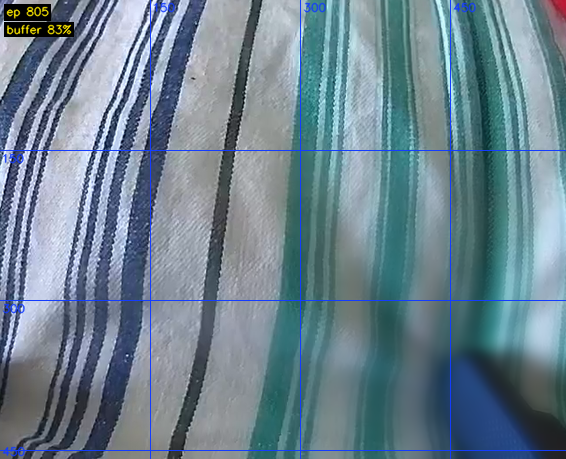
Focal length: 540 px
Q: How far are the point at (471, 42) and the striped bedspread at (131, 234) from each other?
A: Approximately 9.9 cm
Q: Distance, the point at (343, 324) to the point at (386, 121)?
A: Approximately 4.7 cm
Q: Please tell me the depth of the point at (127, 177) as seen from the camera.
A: Approximately 10.8 cm
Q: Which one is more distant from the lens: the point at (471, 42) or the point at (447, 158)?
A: The point at (471, 42)
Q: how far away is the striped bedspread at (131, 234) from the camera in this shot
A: Approximately 10.2 cm
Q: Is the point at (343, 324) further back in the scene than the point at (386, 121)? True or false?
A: False
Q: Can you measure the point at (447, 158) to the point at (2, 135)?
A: Approximately 10.0 cm
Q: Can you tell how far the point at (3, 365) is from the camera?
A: Approximately 9.3 cm
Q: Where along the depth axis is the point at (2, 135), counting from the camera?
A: Approximately 11.2 cm
